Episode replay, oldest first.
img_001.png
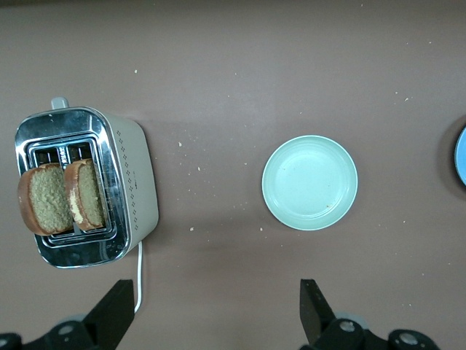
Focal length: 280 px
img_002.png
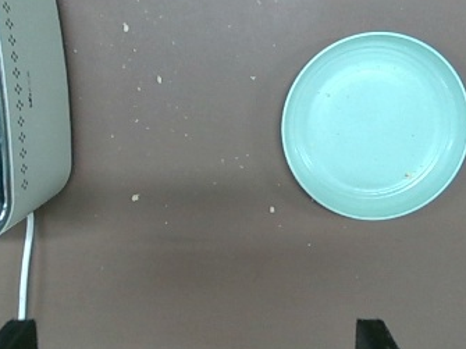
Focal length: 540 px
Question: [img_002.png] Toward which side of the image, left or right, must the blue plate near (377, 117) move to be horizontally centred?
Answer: left

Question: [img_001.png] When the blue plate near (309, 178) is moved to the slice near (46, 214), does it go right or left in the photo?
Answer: left

